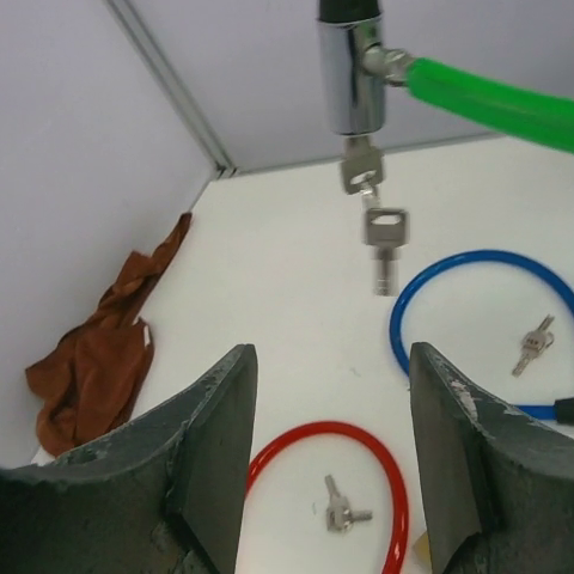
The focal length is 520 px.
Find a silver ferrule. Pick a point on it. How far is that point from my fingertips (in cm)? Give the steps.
Where the fingertips would meet: at (333, 353), depth ≈ 14.9 cm
Silver ferrule: at (355, 89), depth ≈ 17.4 cm
Forward = object depth − fingertip depth = 17.4 − 14.9 = 2.5 cm
Right of the fingertips ≈ 0.7 cm
Down from the fingertips ≈ -8.6 cm
Distance = √(forward² + right² + down²) = √(2.5² + 0.7² + (-8.6)²) = 9.0 cm
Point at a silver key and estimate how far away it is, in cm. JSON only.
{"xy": [538, 340], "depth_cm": 46.6}
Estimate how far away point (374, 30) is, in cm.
16.4
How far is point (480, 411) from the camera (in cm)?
9.3
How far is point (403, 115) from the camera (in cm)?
78.9
